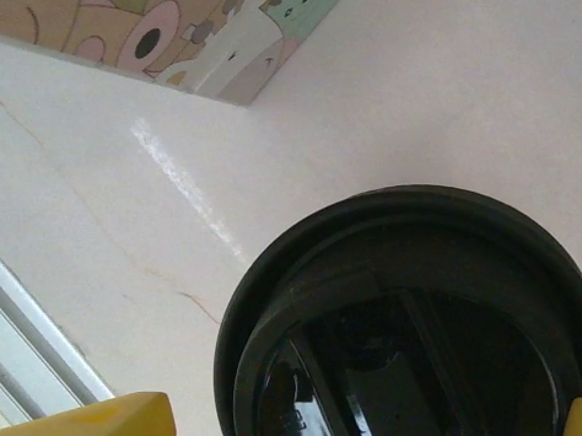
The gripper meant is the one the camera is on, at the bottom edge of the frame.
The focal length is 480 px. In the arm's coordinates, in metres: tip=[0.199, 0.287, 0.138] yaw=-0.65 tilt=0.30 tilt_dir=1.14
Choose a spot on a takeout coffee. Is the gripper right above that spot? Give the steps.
Takeout coffee: pixel (415, 355)
Going straight down, the gripper lands at: (370, 417)
Error right in the picture ~ 0.008 m
Error up in the picture ~ 0.014 m
Picture right, in the arm's axes = (cos(yaw), sin(yaw)) = (cos(-0.65), sin(-0.65)) = (0.796, -0.605)
Picture up, in the arm's axes = (-sin(yaw), cos(yaw)) = (0.605, 0.796)
Move = error right * picture right + error up * picture up = 0.008 * (0.796, -0.605) + 0.014 * (0.605, 0.796) = (0.015, 0.006) m
Goal = tip + move = (0.199, 0.287) + (0.015, 0.006) = (0.214, 0.293) m
Length of the move = sqrt(0.015**2 + 0.006**2) = 0.016 m
Lined up (within 0.02 m)? 0.016 < 0.02, so yes
